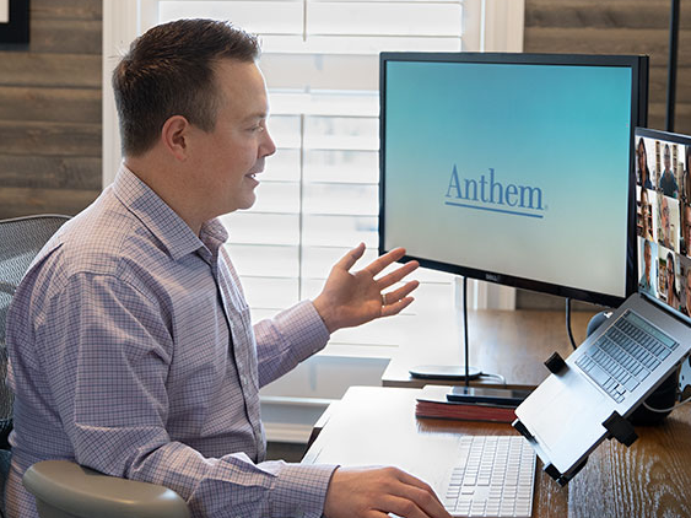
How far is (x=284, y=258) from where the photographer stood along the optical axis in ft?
10.2

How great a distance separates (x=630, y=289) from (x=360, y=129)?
4.40 feet

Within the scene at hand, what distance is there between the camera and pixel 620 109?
1841 millimetres

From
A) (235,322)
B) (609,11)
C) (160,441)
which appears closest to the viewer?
(160,441)

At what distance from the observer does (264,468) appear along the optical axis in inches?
60.5

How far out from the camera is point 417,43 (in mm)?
3014

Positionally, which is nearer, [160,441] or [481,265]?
[160,441]

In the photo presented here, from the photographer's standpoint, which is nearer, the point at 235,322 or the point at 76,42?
the point at 235,322

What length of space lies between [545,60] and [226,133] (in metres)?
0.56

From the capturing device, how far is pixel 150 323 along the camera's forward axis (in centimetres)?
161

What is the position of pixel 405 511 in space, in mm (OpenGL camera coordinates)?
(72, -302, -1418)

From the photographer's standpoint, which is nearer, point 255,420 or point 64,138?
point 255,420

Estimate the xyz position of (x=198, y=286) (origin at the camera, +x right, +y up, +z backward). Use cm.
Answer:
(-22, -4, -175)

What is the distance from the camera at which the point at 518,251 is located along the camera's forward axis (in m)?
2.03

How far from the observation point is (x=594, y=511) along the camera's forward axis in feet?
5.01

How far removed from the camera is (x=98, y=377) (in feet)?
5.00

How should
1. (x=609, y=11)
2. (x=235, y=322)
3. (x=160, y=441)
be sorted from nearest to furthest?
(x=160, y=441) → (x=235, y=322) → (x=609, y=11)

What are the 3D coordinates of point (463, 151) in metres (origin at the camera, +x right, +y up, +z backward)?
(0.21, 0.19, -2.10)

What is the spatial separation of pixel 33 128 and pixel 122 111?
4.74 feet

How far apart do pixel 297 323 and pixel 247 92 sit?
513mm

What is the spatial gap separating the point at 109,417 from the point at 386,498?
14.9 inches

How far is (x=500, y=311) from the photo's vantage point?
9.64 feet

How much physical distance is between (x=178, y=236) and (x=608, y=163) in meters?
0.68
